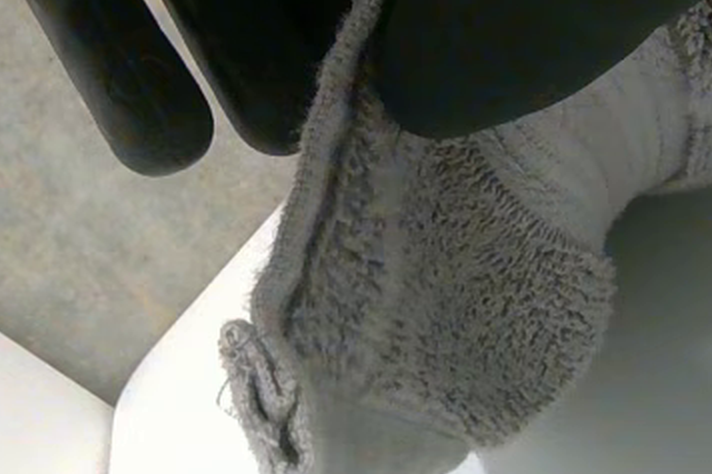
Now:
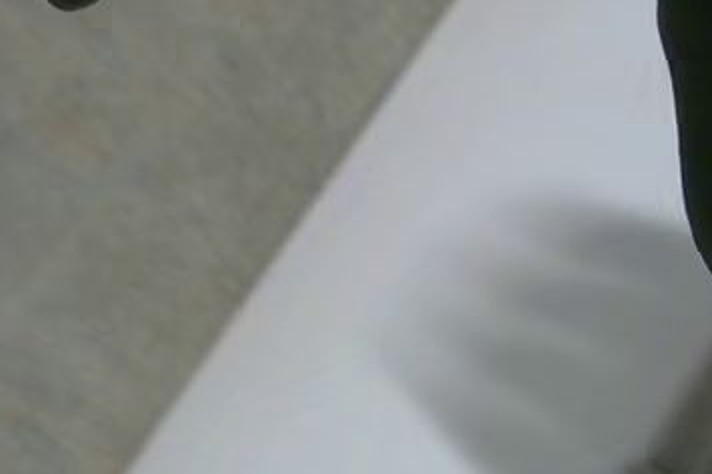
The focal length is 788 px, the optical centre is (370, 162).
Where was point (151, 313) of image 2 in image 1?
[209, 199]
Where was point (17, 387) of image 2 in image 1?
[103, 241]
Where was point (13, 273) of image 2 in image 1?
[110, 154]
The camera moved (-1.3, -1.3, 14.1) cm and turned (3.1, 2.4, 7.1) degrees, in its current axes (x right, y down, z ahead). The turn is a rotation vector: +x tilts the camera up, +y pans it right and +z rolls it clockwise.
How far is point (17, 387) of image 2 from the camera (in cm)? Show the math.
Match in image 1: (103, 241)
Lens distortion: small
With the camera's turn undone = (103, 241) rotated by (-3.1, -2.4, -7.1) degrees = (78, 321)
Parallax in y = 321 - 387 = -66 px
Pixels from centre = 321 - 162 = 159 px
Depth = (focal length * move down - pixels from centre * move ahead) / parallax = (788 * (-1.3) - 159 * 14.1) / (-66) = (-1024.4 - 2241.9) / (-66) = -3266.3 / (-66) = 49.5 cm
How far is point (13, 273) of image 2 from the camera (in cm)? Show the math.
Match in image 1: (110, 154)
Lens distortion: small
With the camera's turn undone = (110, 154) rotated by (-3.1, -2.4, -7.1) degrees = (76, 232)
Parallax in x = 76 - 13 = 63 px
Pixels from centre = 76 - 370 = -294 px
Depth = (focal length * move right - pixels from centre * move ahead) / parallax = (788 * (-1.3) - (-294) * 14.1) / 63 = (-1024.4 - (-4145.4)) / 63 = 3121 / 63 = 49.5 cm
